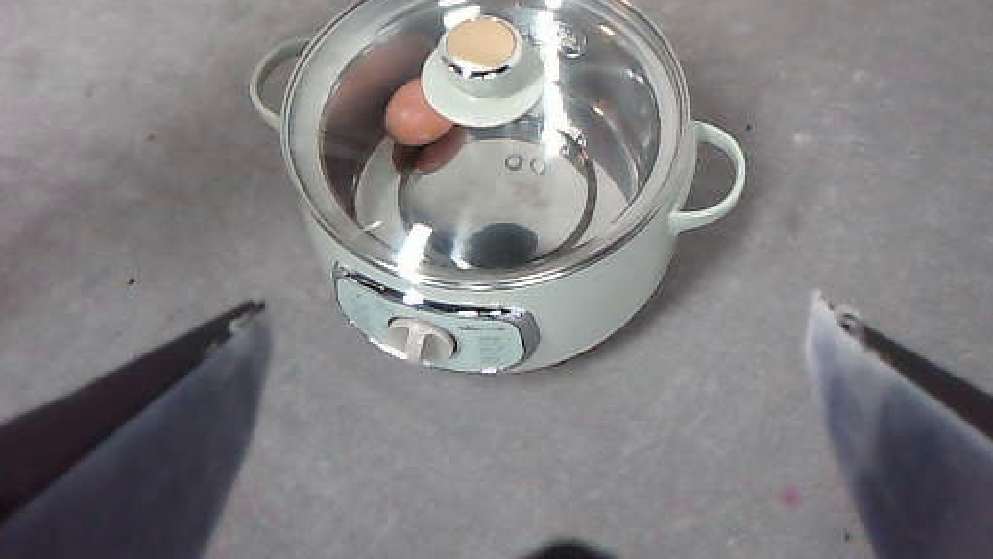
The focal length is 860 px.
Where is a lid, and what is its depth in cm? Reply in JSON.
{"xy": [436, 177], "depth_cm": 60.9}
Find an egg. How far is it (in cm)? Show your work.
Position in the image: (415, 125)
Opposite edges: (393, 94), (431, 141)
Size in pixels = √((431 - 393)² + (141 - 94)²) = 60 px
Real size ≈ 3.9 cm
Depth = focal length · real size / size in pixels = 860 · 3.9 / 60 = 55.9 cm
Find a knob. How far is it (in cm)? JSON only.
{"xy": [415, 340], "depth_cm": 47.1}
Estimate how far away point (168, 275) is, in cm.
59.7
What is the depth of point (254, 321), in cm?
12.3
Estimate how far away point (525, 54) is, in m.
0.47
